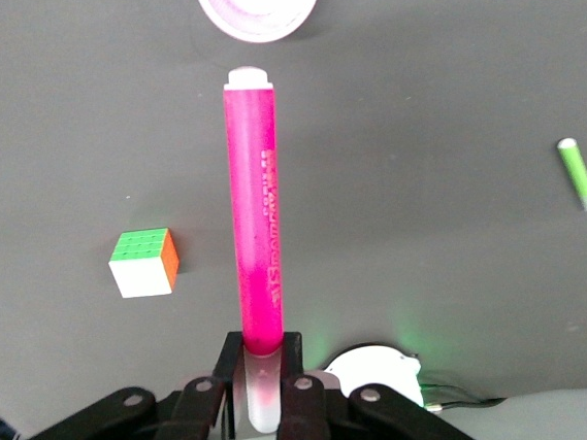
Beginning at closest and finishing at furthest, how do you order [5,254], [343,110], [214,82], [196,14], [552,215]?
[196,14] → [214,82] → [343,110] → [5,254] → [552,215]

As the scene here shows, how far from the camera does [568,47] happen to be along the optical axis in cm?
42.1

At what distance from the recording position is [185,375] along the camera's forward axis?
2.255 ft

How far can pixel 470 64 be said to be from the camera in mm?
422

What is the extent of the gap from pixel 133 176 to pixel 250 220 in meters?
0.376

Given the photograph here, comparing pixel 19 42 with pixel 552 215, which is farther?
pixel 552 215

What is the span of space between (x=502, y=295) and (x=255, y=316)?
60.6 cm

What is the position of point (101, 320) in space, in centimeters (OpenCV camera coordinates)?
(-28.9, 15.2, 59.5)

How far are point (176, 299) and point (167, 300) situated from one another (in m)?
0.014

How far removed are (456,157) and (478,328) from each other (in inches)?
13.51

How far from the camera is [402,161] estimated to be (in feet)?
1.583

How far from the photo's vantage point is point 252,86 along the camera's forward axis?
125 millimetres

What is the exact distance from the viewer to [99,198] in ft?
1.566

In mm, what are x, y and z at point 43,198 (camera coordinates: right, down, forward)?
(-298, -26, 471)

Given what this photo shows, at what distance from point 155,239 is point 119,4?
258 mm

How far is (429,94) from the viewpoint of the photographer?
0.437 meters

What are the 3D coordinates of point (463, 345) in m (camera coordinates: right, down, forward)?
(0.300, 0.222, 0.702)

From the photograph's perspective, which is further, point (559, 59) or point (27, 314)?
point (27, 314)

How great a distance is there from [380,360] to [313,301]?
0.167 metres

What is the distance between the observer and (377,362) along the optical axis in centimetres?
65.9

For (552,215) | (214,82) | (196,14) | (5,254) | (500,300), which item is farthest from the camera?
(500,300)

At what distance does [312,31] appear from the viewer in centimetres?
39.1

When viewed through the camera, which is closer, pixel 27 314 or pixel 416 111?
pixel 416 111
